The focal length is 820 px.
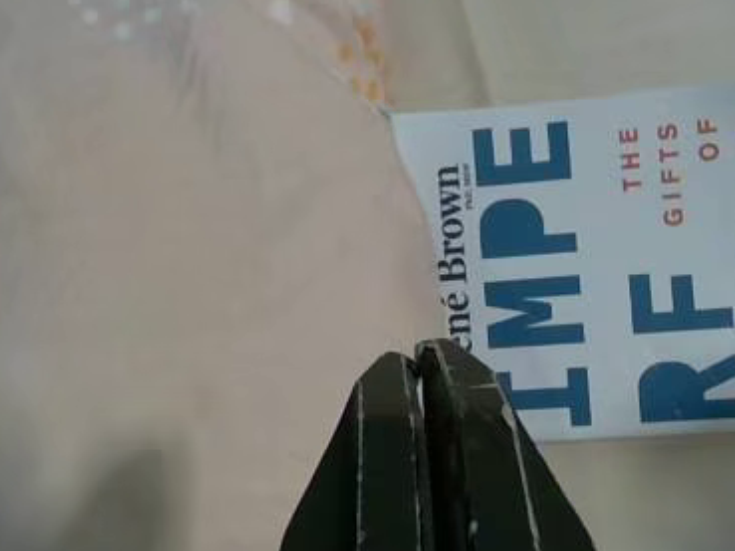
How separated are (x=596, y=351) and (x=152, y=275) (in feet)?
0.627

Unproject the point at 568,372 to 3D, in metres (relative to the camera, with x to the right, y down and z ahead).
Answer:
(0.086, 0.042, 0.347)

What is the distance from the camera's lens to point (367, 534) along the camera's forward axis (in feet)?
0.235

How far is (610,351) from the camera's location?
0.345 meters

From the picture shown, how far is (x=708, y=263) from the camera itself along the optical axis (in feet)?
1.121

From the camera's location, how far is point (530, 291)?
0.349 metres

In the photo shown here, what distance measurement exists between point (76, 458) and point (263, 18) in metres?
0.183

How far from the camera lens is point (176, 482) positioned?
0.771 ft

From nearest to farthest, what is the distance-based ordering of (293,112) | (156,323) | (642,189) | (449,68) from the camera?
(156,323), (293,112), (642,189), (449,68)

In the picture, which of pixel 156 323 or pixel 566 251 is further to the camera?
pixel 566 251

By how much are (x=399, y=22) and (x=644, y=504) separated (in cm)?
27.7

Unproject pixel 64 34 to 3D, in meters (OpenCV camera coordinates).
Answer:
(-0.111, -0.088, 0.295)

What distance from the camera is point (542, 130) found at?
351 millimetres

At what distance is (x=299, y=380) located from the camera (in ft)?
0.859

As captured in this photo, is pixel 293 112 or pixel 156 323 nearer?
pixel 156 323

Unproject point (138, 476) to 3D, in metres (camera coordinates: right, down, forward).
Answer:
(-0.066, 0.059, 0.232)

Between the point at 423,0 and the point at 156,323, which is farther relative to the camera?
the point at 423,0

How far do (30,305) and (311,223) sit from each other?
3.85 inches

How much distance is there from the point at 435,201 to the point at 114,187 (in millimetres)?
142

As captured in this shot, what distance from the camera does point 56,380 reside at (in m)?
0.237

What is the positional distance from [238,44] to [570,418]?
20.7 cm

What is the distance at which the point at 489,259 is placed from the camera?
1.152 ft

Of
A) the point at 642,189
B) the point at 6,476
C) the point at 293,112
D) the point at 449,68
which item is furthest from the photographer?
the point at 449,68
